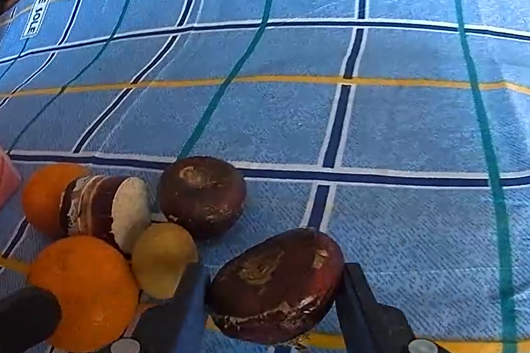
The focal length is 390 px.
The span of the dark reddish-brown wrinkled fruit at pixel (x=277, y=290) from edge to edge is 41 mm.
